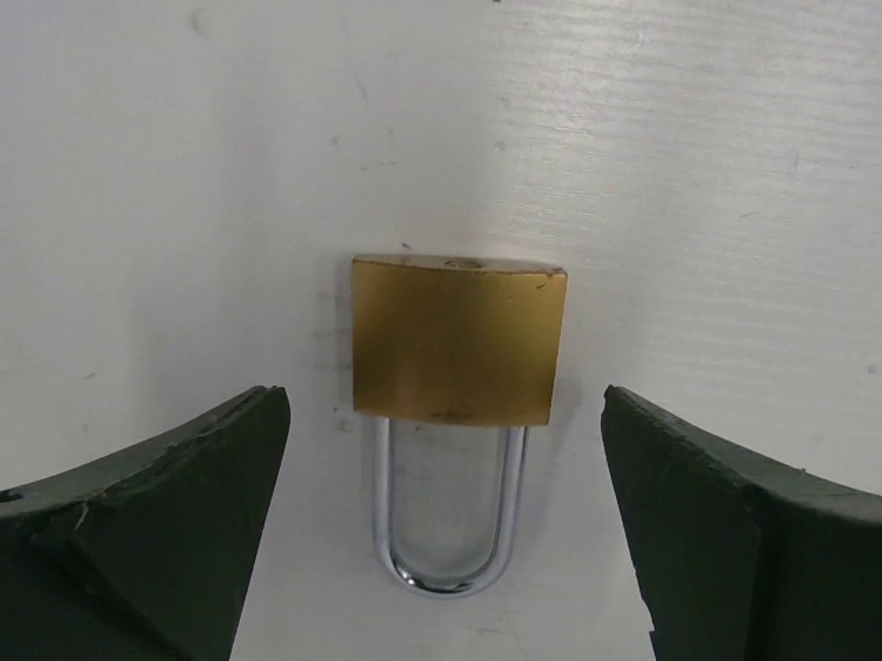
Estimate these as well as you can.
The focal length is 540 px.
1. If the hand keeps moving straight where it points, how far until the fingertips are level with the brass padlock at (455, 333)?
Close to 1.1 cm.
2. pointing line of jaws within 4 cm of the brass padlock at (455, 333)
yep
